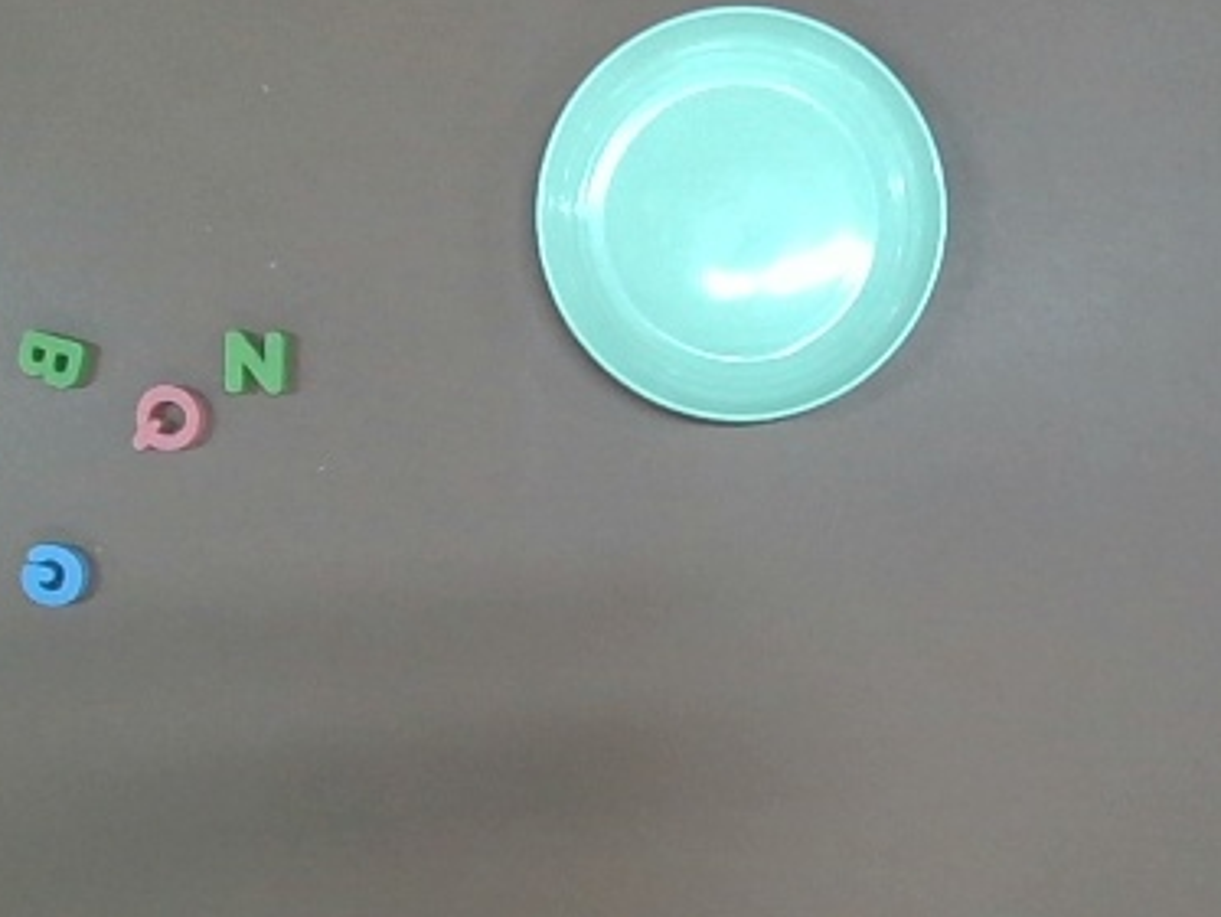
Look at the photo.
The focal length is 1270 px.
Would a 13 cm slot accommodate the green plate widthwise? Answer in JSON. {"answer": false}
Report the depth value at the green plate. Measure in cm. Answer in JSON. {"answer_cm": 62.7}
